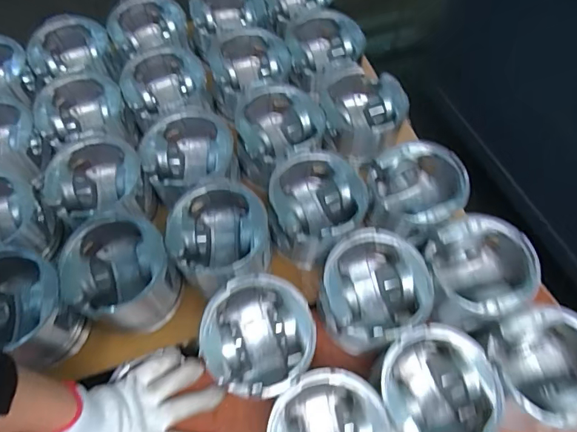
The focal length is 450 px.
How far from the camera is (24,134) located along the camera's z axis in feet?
1.907

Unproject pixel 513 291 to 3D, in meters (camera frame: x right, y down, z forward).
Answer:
(0.232, 0.078, 0.465)

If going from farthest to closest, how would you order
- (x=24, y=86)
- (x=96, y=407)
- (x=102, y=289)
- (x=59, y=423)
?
(x=24, y=86) → (x=102, y=289) → (x=96, y=407) → (x=59, y=423)

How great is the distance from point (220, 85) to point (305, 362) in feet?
1.213

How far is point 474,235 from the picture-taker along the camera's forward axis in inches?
19.41

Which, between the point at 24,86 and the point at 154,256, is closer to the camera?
the point at 154,256

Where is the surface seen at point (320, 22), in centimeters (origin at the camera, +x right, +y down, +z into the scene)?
(4.6, -28.0, 65.0)

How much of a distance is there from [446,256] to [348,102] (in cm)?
25.7

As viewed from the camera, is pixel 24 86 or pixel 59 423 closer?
pixel 59 423

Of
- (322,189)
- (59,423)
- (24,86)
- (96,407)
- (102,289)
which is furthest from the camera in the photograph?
(24,86)

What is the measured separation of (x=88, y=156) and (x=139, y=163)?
75mm

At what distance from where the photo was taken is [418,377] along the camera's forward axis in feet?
1.520

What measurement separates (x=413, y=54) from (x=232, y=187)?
0.846 m

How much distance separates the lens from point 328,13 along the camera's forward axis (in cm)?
64.1

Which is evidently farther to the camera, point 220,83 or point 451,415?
point 220,83

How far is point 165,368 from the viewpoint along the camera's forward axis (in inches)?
19.74

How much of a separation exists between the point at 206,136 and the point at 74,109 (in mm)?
200

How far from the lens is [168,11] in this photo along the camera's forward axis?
2.153 feet

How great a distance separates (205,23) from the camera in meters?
0.654

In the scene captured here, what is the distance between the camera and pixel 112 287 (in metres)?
0.512

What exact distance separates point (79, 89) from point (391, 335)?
1.659 ft

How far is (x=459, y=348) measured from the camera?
42.9 centimetres

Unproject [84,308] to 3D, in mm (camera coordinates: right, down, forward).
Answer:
(-207, 94, 458)
